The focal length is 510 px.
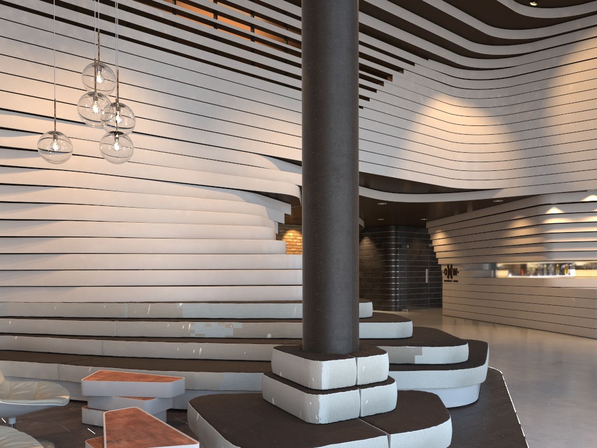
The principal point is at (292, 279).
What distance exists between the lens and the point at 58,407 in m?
4.71

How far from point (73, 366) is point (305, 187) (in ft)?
9.71

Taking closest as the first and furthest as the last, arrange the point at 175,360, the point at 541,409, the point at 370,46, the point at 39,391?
the point at 39,391 → the point at 541,409 → the point at 175,360 → the point at 370,46

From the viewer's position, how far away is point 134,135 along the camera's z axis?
6.06 m

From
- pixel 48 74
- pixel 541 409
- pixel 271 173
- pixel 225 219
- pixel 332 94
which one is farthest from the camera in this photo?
pixel 271 173

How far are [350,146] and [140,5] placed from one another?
4.27m

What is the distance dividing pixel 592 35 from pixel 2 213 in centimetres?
990

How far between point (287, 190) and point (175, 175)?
5.66 ft

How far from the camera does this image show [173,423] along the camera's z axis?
4201 millimetres

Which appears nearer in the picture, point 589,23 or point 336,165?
point 336,165

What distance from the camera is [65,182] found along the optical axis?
18.3 ft

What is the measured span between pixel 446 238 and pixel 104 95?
12702 mm

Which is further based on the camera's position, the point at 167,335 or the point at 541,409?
the point at 167,335

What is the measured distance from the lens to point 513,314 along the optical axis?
457 inches

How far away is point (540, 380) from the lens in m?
5.79

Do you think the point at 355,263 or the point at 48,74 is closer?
the point at 355,263

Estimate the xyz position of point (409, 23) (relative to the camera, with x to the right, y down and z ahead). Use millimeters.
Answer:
(1971, -4309, 8655)

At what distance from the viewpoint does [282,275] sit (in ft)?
19.2

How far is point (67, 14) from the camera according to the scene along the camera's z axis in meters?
5.55

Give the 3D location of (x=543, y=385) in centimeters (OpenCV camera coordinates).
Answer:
(270, 114, 553)

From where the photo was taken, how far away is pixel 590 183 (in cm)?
927

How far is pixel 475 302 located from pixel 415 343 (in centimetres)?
889

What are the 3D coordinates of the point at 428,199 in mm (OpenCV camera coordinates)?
(2876, -1697, 10850)
